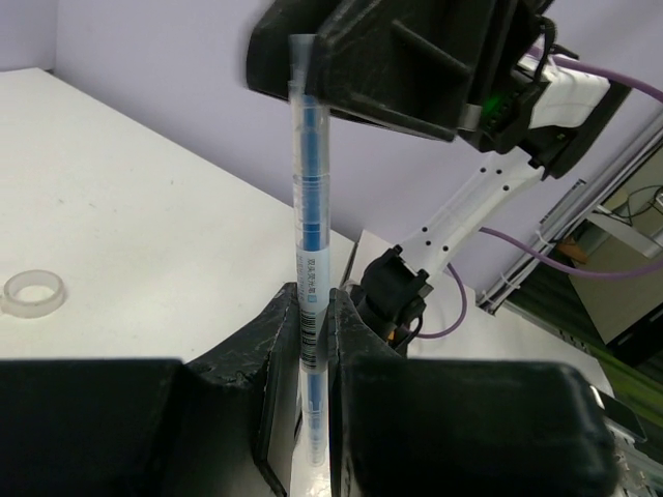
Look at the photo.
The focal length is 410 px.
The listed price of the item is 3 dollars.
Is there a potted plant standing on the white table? No, there is no potted plant on the white table.
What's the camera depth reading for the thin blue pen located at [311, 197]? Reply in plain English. The z-distance from the camera to the thin blue pen located at [311, 197] is 4 in.
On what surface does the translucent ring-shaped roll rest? The translucent ring-shaped roll rests on the white tabletop.
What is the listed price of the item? 3 dollars
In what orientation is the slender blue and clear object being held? The slender object is being held upright.
